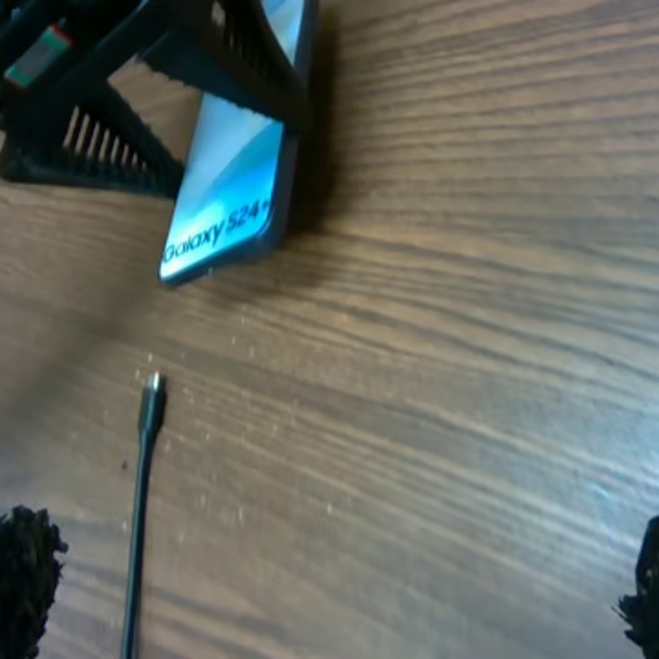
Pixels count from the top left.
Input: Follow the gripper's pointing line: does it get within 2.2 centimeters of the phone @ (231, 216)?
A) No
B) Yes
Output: A
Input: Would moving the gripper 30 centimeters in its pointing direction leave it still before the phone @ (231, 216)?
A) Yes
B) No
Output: B
